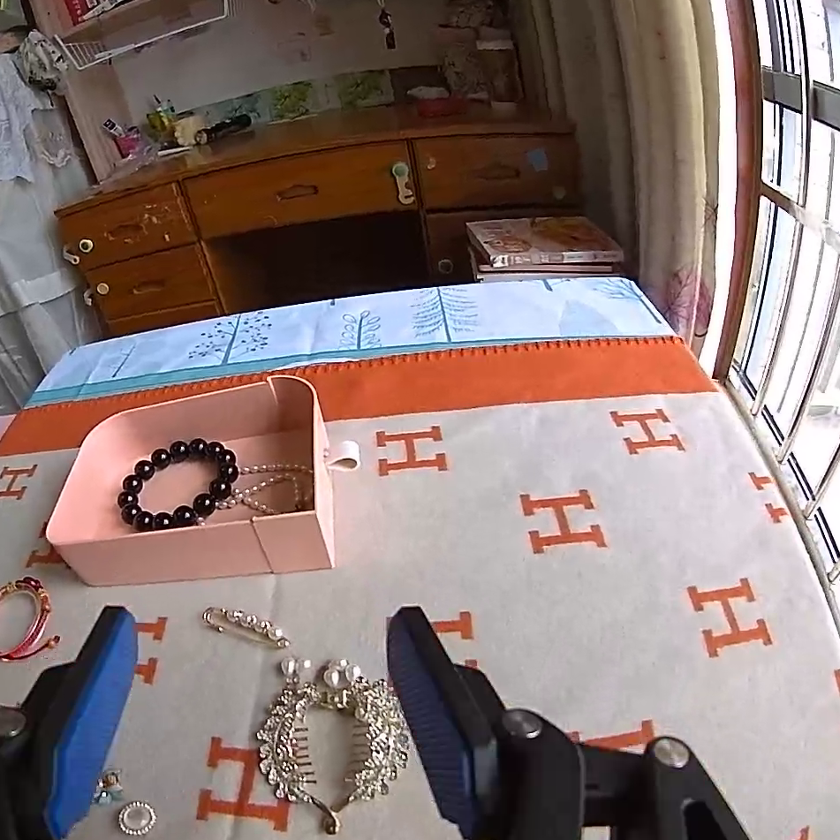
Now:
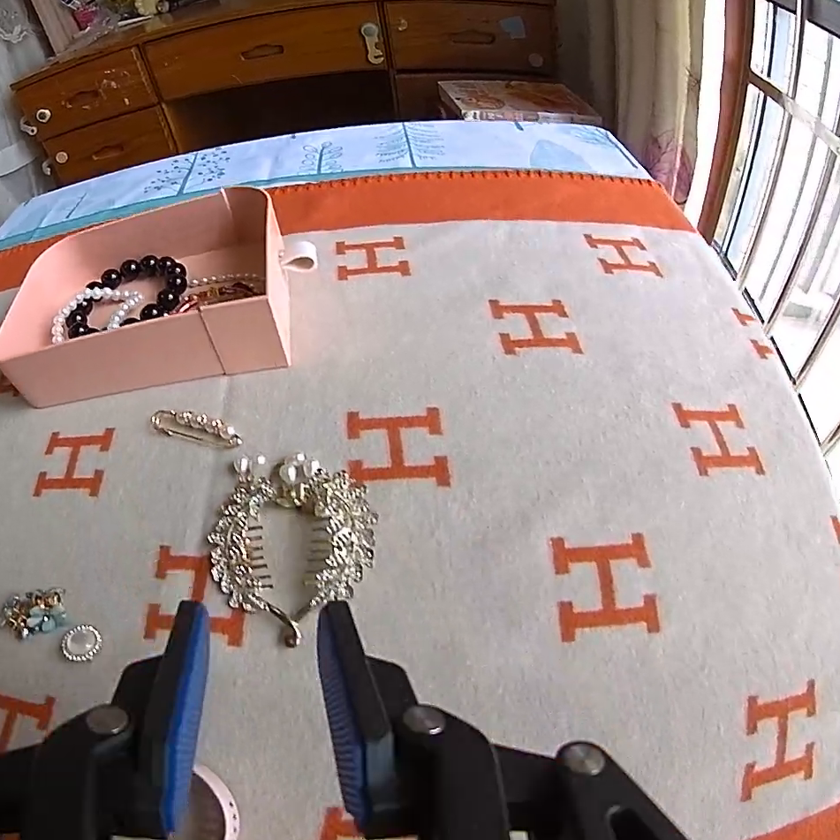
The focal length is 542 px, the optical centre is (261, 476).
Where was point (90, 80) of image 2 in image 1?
[132, 214]
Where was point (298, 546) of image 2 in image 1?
[339, 746]
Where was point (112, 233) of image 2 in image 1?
[162, 412]
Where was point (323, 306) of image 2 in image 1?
[365, 503]
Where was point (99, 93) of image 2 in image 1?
[140, 227]
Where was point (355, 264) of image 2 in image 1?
[395, 458]
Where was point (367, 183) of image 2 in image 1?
[405, 361]
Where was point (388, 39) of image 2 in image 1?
[417, 178]
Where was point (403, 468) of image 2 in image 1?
hidden
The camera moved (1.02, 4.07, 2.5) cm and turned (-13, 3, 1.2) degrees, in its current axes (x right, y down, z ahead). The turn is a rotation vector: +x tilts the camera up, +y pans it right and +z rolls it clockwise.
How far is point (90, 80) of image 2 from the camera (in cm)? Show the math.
Match in image 1: (132, 214)
Lens distortion: too large to triangulate
Depth by eye ≈ 90.6 cm
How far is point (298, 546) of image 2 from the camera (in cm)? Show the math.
Match in image 1: (339, 746)
Lens distortion: too large to triangulate
Depth by eye ≈ 23.0 cm
